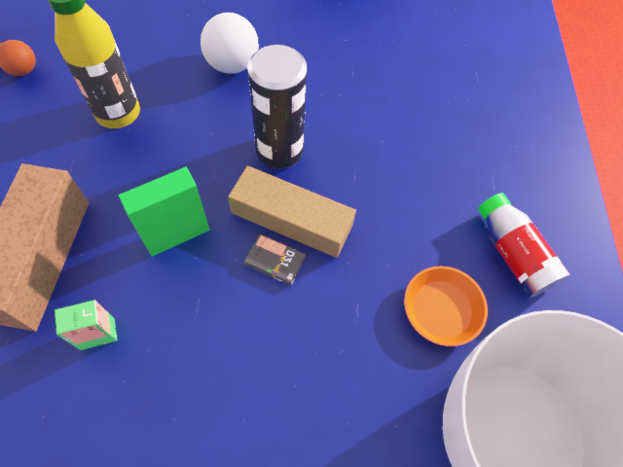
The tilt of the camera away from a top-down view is 26 deg.
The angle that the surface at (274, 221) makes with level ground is 89 deg.
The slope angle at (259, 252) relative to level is 0 deg.
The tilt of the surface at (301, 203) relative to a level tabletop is 0 deg.
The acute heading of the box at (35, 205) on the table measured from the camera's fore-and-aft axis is 5 deg.
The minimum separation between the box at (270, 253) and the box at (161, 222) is 2.0 inches.
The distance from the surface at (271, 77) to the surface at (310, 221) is 5.5 inches.
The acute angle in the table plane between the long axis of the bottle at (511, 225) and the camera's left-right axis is 65 deg.
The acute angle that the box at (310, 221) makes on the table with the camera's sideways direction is 24 deg.
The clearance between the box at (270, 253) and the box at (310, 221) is 0.5 inches.
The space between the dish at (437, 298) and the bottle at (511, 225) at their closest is 1.6 inches.
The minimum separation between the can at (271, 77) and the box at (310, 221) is 1.0 inches.
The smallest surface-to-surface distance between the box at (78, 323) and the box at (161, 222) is 2.8 inches.
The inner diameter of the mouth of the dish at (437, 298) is 2.9 inches.
